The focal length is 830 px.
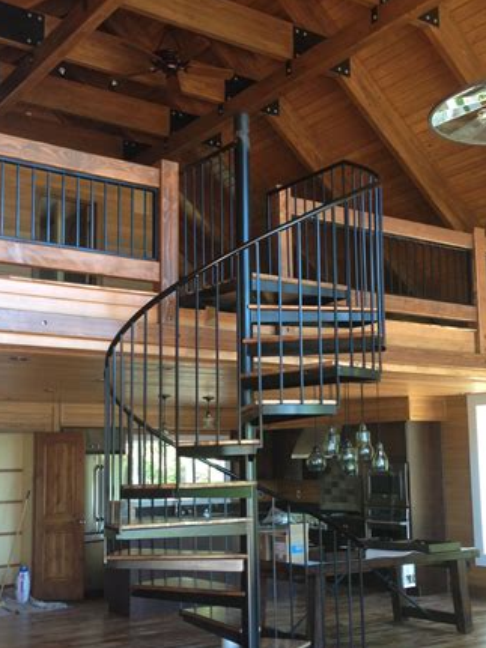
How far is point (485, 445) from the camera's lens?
10127mm

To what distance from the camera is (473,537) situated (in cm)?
1005

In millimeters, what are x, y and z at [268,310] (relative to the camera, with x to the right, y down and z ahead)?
(159, -83, 5154)

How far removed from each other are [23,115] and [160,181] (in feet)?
16.1

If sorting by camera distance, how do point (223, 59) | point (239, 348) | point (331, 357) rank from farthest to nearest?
point (223, 59)
point (331, 357)
point (239, 348)

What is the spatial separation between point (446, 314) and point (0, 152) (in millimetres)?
4143

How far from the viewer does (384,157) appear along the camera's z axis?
9824 mm

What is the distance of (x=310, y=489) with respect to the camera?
1169 cm

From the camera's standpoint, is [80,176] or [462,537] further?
[462,537]

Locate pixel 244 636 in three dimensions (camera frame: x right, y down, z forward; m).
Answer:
(0.01, 1.78, 4.68)

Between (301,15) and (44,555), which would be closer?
(301,15)

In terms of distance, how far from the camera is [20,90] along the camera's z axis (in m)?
8.32

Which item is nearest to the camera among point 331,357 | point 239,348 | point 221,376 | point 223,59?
point 239,348

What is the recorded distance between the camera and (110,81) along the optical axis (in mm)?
9595

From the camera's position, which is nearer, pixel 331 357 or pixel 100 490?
pixel 331 357

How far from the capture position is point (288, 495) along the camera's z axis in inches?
477

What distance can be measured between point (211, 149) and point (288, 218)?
486 cm

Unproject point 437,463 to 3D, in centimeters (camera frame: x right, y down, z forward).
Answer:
(247, 178, 1052)

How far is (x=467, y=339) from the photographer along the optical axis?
7.56 metres

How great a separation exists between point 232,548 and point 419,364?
4.11m

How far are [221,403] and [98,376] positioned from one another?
3.84 metres

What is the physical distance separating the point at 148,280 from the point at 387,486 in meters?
5.91

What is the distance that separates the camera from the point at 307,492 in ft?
38.5
